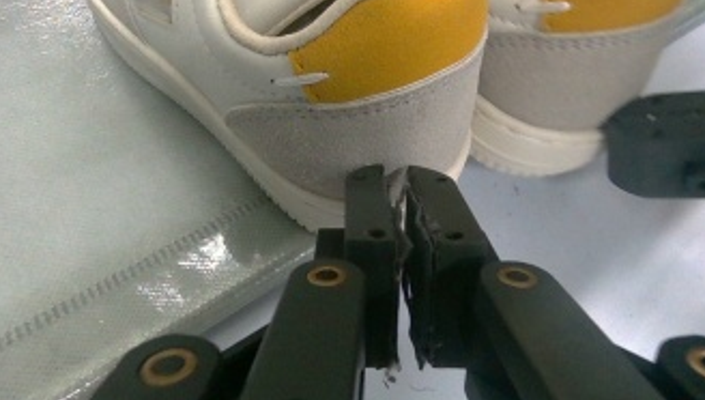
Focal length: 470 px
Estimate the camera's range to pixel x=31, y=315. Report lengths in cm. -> About 12.4 cm
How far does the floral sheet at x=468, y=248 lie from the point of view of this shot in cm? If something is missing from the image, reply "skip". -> skip
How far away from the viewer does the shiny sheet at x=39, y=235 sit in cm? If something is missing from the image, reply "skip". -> About 13.3 cm
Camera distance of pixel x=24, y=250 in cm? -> About 13.1 cm
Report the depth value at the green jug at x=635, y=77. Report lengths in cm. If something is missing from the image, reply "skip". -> skip
